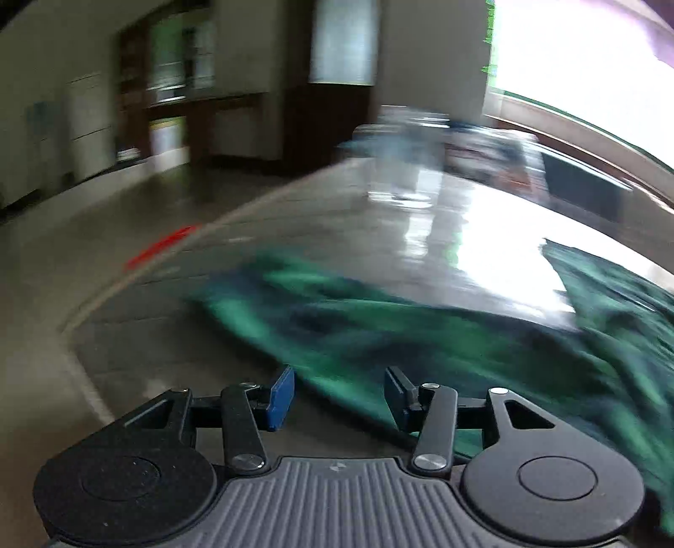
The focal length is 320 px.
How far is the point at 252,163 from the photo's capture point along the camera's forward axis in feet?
8.672

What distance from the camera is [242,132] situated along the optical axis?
2509mm

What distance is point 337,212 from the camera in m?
0.396

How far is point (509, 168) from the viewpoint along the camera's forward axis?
1.342 meters

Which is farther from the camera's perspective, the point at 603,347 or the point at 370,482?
the point at 603,347

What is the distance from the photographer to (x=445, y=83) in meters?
1.554

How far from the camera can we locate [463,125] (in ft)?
5.191

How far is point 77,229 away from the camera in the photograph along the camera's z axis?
1.934 meters

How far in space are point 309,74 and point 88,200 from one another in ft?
8.494

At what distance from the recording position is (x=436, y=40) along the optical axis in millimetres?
1399

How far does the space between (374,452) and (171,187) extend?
3.086m

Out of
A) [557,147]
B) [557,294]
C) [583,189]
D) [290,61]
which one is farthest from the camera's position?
[290,61]

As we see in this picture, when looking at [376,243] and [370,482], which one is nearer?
[370,482]

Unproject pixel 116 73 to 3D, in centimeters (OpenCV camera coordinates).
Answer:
(-324.3, -328.4, 280.3)

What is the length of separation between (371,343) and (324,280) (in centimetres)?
7.8

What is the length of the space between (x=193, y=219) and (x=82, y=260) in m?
0.877

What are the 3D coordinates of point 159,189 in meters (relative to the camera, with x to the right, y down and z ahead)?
(-1.730, -1.045, 2.545)

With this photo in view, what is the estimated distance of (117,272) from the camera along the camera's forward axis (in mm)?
1498

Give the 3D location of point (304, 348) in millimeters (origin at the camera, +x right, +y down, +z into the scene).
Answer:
(-22, 34, 207)

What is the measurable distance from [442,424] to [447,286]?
226 millimetres

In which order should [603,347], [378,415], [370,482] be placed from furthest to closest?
1. [603,347]
2. [378,415]
3. [370,482]

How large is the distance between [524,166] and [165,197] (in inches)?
105.89

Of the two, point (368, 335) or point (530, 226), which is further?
point (530, 226)
